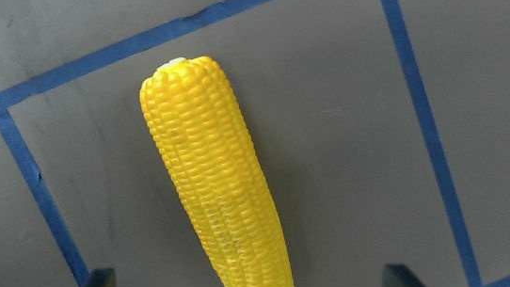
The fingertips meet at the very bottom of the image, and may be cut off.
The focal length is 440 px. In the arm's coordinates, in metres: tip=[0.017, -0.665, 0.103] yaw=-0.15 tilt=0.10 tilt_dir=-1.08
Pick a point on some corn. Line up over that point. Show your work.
Corn: pixel (215, 195)
Spot straight below the gripper: (227, 206)
Error right in the picture ≈ -0.006 m
Error up in the picture ≈ 0.006 m
Picture right, in the arm's axes = (cos(yaw), sin(yaw)) = (cos(-0.15), sin(-0.15)) = (0.989, -0.149)
Picture up, in the arm's axes = (-sin(yaw), cos(yaw)) = (0.149, 0.989)
Move = error right × picture right + error up × picture up = -0.006 × (0.989, -0.149) + 0.006 × (0.149, 0.989) = (-0.005, 0.007) m
Target = tip + move = (0.017, -0.665) + (-0.005, 0.007) = (0.012, -0.658) m
Distance to move = √((-0.005)² + 0.007²) = 0.009 m
Lined up already (within 0.02 m)? 0.009 < 0.02, so yes
